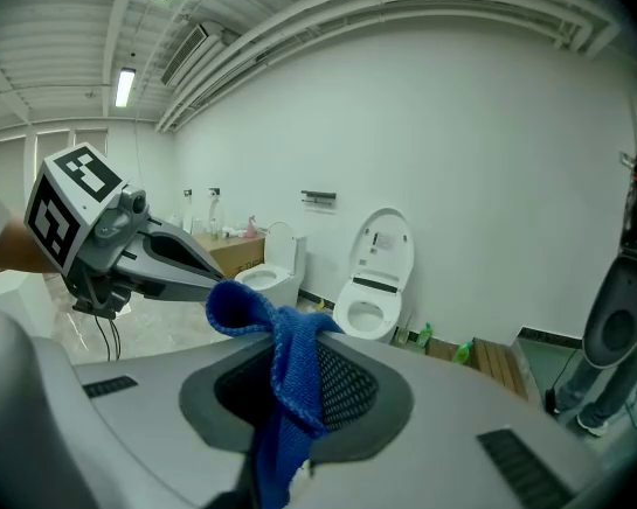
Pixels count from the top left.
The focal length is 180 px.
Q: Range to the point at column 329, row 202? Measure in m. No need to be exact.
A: 1.5 meters
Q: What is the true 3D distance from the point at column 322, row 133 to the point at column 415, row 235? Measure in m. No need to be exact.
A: 1.1 meters
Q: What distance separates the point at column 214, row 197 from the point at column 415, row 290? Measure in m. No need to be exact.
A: 2.8 meters
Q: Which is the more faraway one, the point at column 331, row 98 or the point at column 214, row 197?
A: The point at column 214, row 197
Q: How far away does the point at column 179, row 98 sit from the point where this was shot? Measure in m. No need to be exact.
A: 1.6 meters
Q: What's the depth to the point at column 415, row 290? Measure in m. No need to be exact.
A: 1.3 meters
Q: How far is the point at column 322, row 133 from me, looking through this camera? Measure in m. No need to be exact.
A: 1.3 meters
